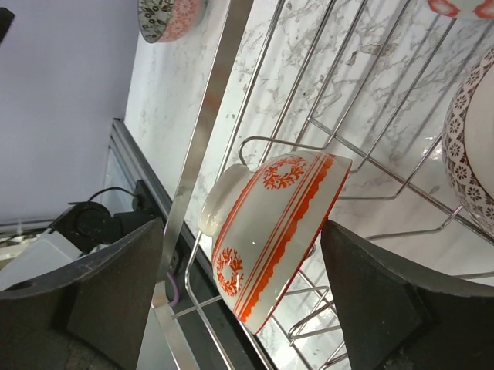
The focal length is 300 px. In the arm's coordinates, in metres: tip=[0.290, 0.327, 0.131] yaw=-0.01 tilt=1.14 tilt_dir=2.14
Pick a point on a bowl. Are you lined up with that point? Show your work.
Bowl: pixel (263, 216)
Spot straight below the gripper: (241, 227)
Error right in the picture ≈ 0.018 m
Error up in the picture ≈ 0.007 m
Picture right, in the arm's axes = (cos(yaw), sin(yaw)) = (cos(-0.01), sin(-0.01)) = (1.000, -0.010)
Picture up, in the arm's axes = (-sin(yaw), cos(yaw)) = (0.010, 1.000)
Move = error right × picture right + error up × picture up = 0.018 × (1.000, -0.010) + 0.007 × (0.010, 1.000) = (0.018, 0.007) m
New position = tip + move = (0.290, 0.327) + (0.018, 0.007) = (0.308, 0.334) m
Distance to move = √(0.018² + 0.007²) = 0.019 m
Lined up (within 0.02 m)? 0.019 < 0.02, so yes
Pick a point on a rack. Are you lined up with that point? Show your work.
Rack: pixel (457, 217)
Spot straight below the gripper: (241, 227)
Error right in the picture ≈ 0.061 m
Error up in the picture ≈ 0.001 m
Picture right, in the arm's axes = (cos(yaw), sin(yaw)) = (cos(-0.01), sin(-0.01)) = (1.000, -0.010)
Picture up, in the arm's axes = (-sin(yaw), cos(yaw)) = (0.010, 1.000)
Move = error right × picture right + error up × picture up = 0.061 × (1.000, -0.010) + 0.001 × (0.010, 1.000) = (0.061, 0.000) m
New position = tip + move = (0.290, 0.327) + (0.061, 0.000) = (0.351, 0.327) m
Distance to move = √(0.061² + 0.000²) = 0.061 m
Lined up (within 0.02 m)? 0.061 ≥ 0.02, so no
